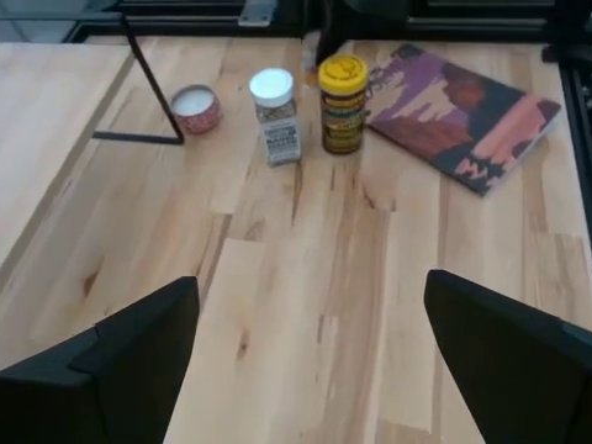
Q: In terms of distance from the camera, does the bench near <284, 296> exceed the surface at <120, 327>? Yes or no?
A: Yes.
Q: How far back from the lens is the surface at <21, 267>?
A: About 0.441 meters.
Q: Please report the distance between the lens and the surface at <352, 244>.
A: About 0.422 meters.
Q: Is the surface at <401, 270> more than 0.5 meters from where the picture was taken? Yes or no?
A: No.
Q: I'd like to know the distance between the surface at <120, 327> and the bench near <284, 296>.
A: About 0.332 meters.
